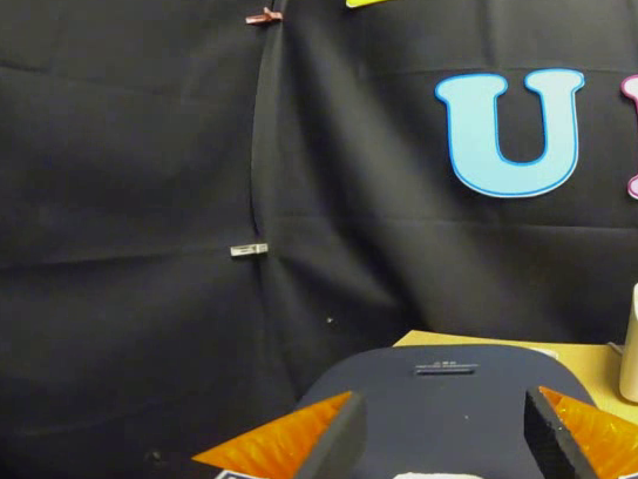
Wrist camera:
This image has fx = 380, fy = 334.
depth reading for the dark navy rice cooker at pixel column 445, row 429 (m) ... 0.220
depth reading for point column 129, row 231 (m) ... 0.746
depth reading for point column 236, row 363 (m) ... 0.944
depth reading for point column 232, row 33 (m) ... 0.907
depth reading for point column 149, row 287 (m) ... 0.777
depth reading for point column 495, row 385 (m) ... 0.260
